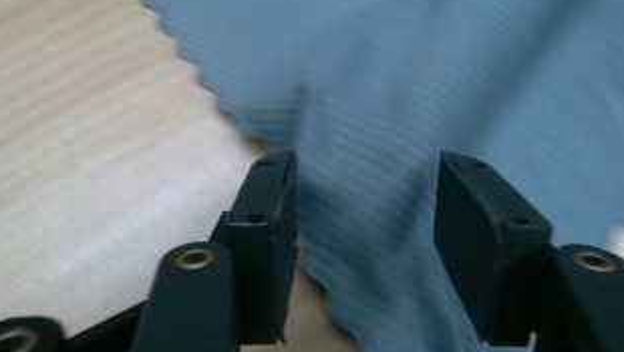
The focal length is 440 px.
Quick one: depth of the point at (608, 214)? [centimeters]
approx. 12.5cm
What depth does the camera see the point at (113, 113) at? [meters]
approx. 0.137m
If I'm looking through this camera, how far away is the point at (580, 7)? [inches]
approx. 5.7in
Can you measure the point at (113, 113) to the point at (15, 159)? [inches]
approx. 1.2in
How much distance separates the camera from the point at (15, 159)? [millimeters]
approx. 131mm
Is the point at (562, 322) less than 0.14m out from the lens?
yes
